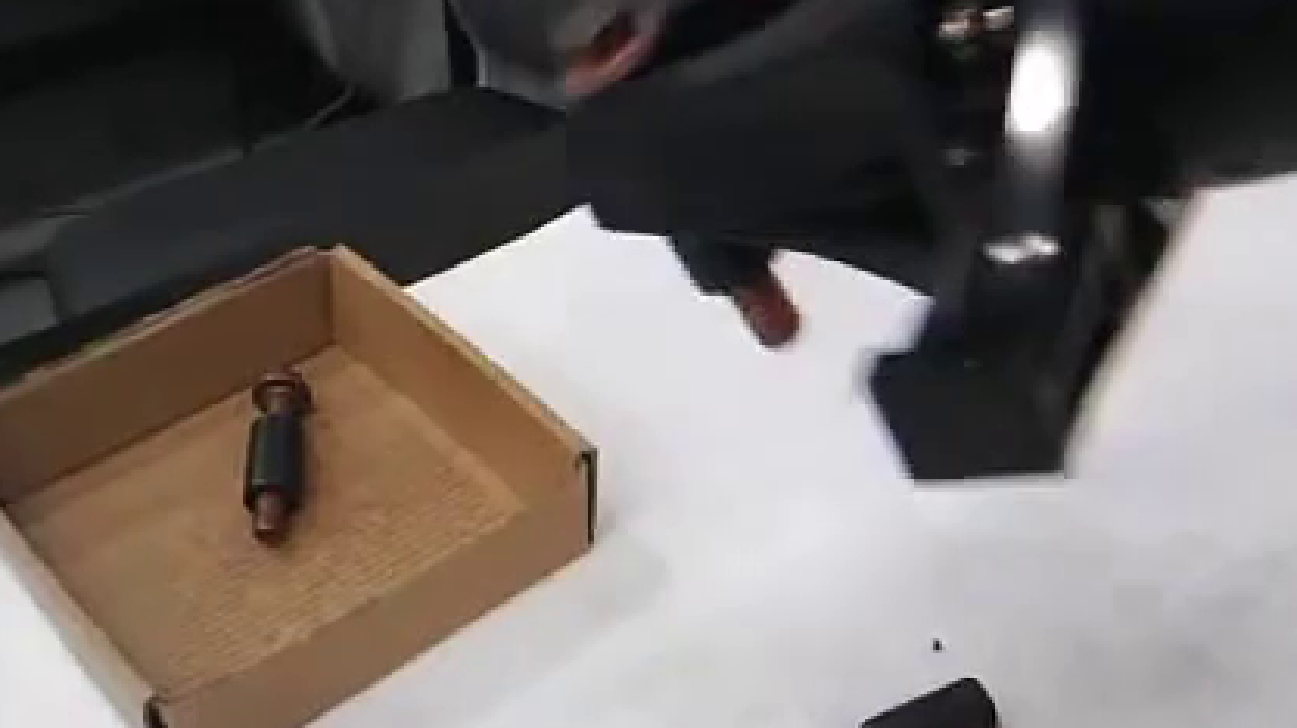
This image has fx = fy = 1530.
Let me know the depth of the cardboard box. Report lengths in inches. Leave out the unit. 21.0
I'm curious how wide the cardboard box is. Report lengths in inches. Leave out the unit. 6.2
